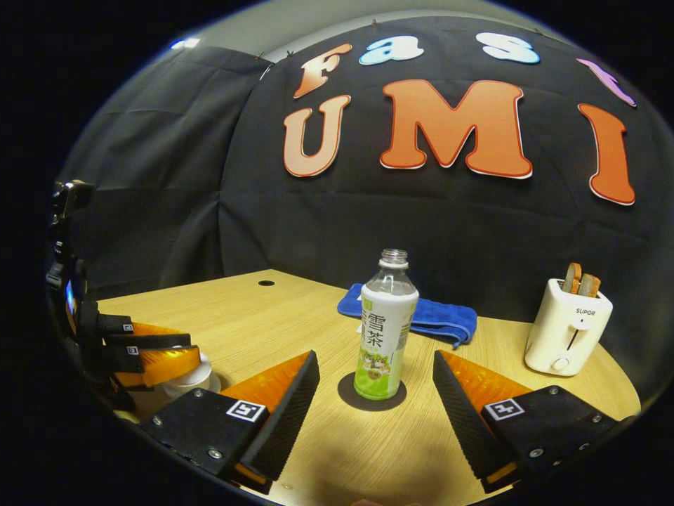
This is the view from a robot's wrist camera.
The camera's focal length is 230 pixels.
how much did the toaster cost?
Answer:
i can't tell its price from a photo.
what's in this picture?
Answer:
a fisheye view of a gripper's black and orange fingers at a wooden table with a bottle, a blue towel and a white toaster, in front of a black curtain with big colourful letters on it.
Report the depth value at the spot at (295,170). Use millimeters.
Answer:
646 mm
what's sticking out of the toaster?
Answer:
slices of bread
